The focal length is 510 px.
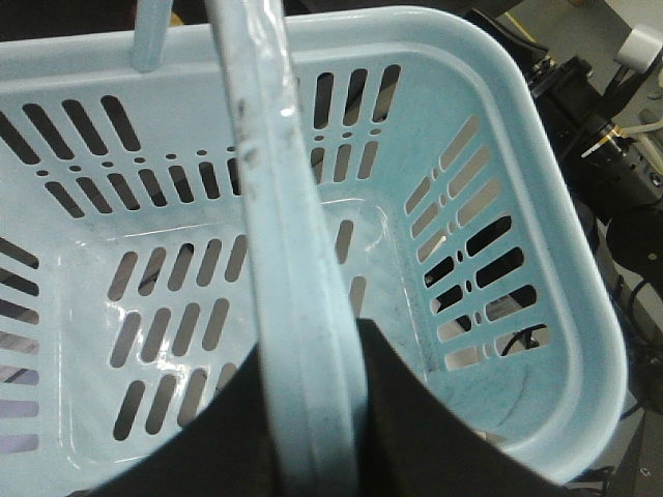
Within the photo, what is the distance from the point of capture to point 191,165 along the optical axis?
29.4 centimetres

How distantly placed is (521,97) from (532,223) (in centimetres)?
5.4

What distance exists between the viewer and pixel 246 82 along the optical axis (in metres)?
0.099

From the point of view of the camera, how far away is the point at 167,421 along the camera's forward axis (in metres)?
0.310

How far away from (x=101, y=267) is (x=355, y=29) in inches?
8.75

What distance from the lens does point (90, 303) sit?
1.073ft

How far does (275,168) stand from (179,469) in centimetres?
5.4

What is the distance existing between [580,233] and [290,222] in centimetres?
15.3

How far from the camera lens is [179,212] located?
344 mm

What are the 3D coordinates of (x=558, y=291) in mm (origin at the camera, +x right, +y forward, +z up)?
(100, 207, -25)

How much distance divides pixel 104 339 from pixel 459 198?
23.0 cm

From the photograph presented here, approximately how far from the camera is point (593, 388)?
0.622 ft

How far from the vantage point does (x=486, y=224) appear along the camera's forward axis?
0.260 m

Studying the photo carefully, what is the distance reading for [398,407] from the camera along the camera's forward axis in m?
0.077

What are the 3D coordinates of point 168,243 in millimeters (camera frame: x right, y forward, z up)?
(-97, 350, -9)

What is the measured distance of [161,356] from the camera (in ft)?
1.059

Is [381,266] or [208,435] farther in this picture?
[381,266]

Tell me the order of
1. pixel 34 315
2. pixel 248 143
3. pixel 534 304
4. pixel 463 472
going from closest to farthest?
pixel 463 472 → pixel 248 143 → pixel 534 304 → pixel 34 315

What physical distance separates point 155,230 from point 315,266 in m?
0.282

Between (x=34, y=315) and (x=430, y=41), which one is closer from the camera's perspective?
(x=430, y=41)

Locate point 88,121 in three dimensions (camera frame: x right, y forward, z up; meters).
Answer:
(-0.111, 0.258, 0.054)

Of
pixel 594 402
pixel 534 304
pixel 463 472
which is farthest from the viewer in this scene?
pixel 534 304

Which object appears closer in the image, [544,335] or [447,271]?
[544,335]
